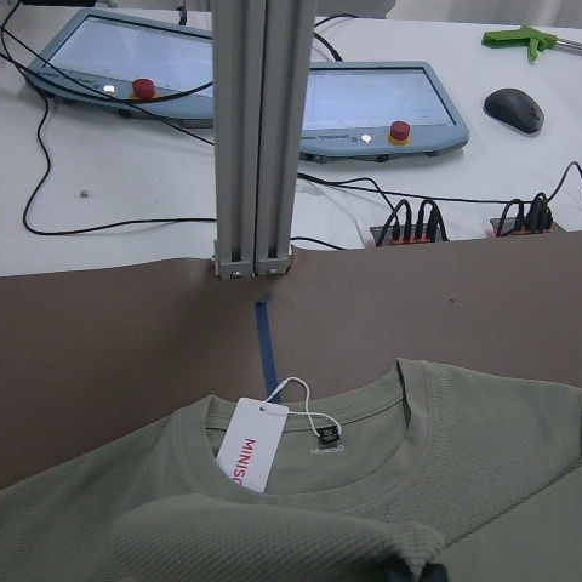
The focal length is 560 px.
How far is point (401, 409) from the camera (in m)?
0.472
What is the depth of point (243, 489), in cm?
40.4
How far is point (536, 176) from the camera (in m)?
0.884
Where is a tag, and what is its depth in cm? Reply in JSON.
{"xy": [246, 454], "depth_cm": 42.2}
